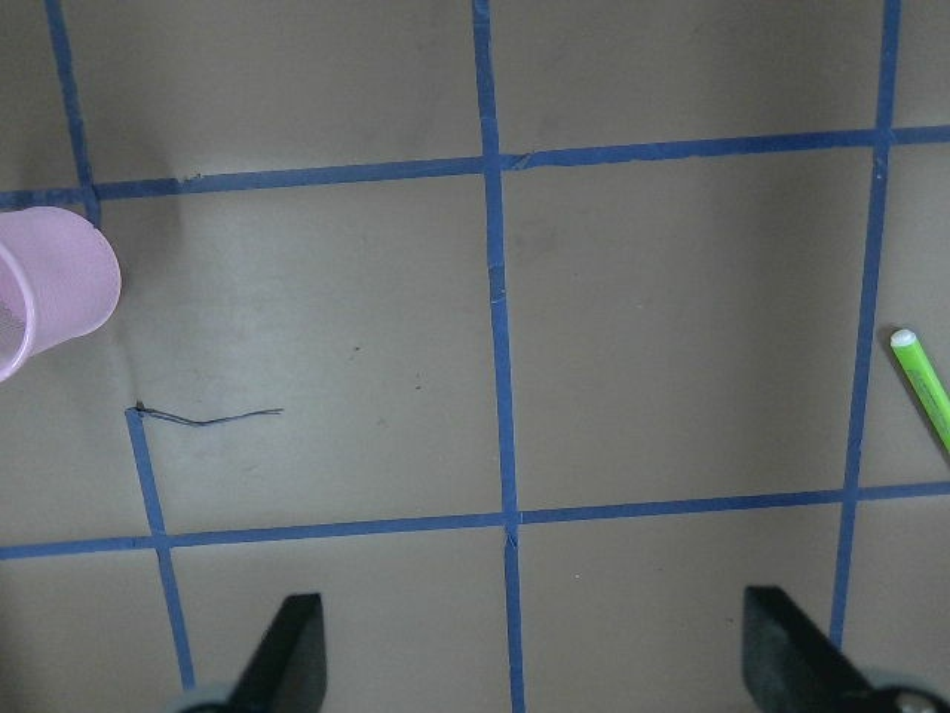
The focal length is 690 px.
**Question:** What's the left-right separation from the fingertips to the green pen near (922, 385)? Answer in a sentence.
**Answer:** With respect to the gripper tips, the lateral displacement of the green pen near (922, 385) is 27.7 centimetres right.

